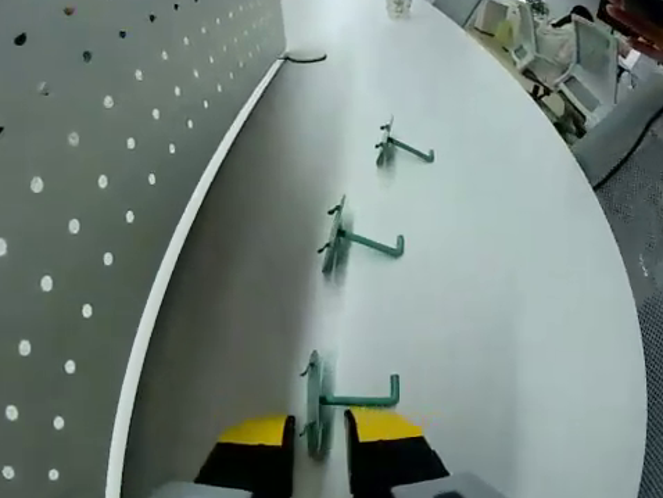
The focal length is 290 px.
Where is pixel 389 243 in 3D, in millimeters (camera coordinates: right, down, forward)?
(33, -3, 165)

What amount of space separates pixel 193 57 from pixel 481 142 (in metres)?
0.24

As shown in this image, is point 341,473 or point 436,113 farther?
point 436,113

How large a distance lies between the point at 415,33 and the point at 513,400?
58.3 centimetres

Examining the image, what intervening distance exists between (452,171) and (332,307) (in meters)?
0.14

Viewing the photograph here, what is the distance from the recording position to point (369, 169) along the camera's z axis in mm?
200

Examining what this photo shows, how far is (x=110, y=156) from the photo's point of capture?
0.318 feet

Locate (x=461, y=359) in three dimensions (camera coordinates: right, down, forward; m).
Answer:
(0.066, 0.054, 0.128)

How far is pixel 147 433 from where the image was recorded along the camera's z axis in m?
0.10

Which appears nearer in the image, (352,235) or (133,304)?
(133,304)

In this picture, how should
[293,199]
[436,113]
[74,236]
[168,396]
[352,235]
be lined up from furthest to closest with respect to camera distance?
[436,113] → [293,199] → [352,235] → [168,396] → [74,236]

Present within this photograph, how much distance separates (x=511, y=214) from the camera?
18.1 centimetres

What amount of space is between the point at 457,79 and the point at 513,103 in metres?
0.08

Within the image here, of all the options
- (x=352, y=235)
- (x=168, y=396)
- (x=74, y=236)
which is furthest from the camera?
(x=352, y=235)

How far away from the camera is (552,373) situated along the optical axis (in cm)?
12.0

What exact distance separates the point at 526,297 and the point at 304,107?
23.6 cm

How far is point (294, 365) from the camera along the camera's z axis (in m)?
0.13

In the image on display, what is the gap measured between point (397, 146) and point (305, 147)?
6.9cm

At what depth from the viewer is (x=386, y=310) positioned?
0.14 m

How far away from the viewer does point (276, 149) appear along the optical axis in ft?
0.70

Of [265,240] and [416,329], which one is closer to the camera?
[416,329]

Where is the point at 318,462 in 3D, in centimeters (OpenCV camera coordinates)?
(-0.5, 9.3, 10.3)

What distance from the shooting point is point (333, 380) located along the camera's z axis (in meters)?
0.12
